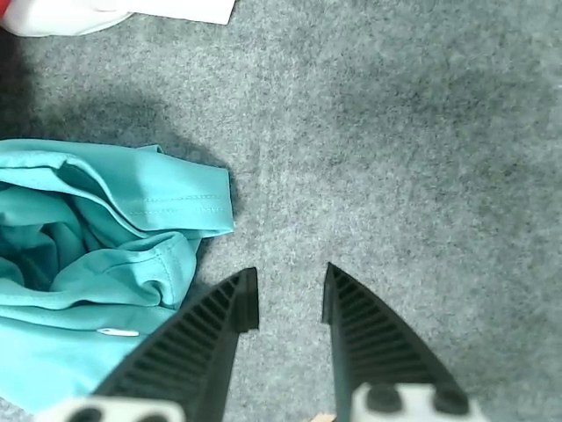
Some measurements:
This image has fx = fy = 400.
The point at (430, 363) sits 8.4 centimetres from the camera.
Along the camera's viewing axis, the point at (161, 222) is 20.0 centimetres out.
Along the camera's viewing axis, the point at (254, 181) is 21.8 centimetres out.
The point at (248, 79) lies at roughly 20.6 centimetres from the camera.
